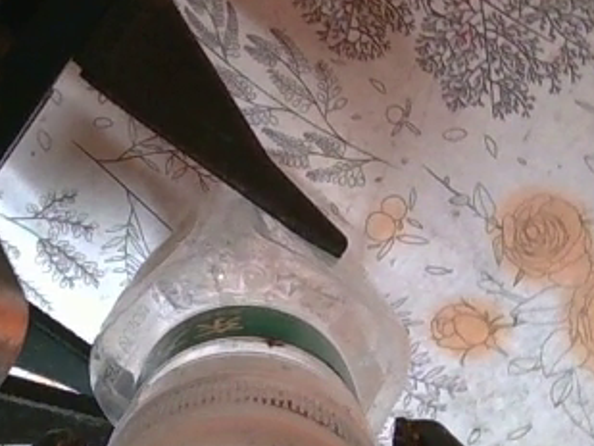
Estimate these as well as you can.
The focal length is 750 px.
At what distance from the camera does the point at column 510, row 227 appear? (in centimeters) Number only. 25.2
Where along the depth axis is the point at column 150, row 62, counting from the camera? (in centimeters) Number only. 14.9
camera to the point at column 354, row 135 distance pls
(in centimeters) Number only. 24.4
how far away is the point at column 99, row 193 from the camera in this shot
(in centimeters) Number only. 24.5
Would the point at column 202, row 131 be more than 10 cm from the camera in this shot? yep
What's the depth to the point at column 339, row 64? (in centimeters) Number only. 24.0
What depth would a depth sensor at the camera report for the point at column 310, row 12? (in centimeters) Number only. 23.7
